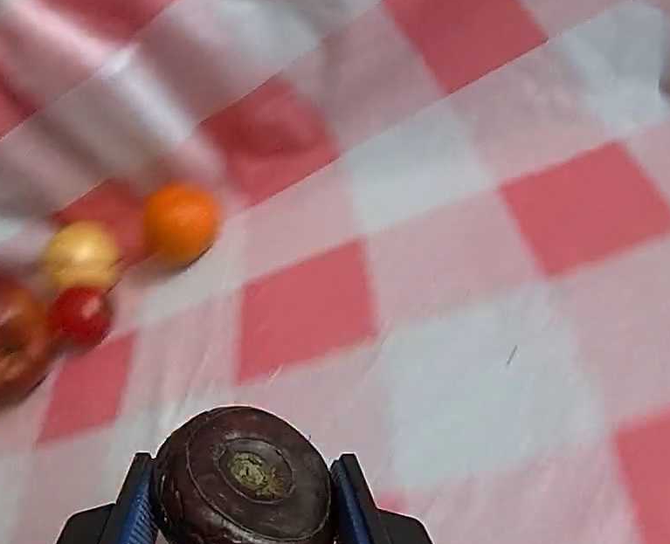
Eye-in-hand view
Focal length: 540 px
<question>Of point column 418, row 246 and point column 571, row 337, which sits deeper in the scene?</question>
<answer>Point column 418, row 246.</answer>
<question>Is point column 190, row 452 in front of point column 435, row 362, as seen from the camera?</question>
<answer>Yes.</answer>
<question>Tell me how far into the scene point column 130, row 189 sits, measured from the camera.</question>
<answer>27 centimeters.</answer>
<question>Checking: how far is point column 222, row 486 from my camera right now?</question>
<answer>9 centimeters.</answer>
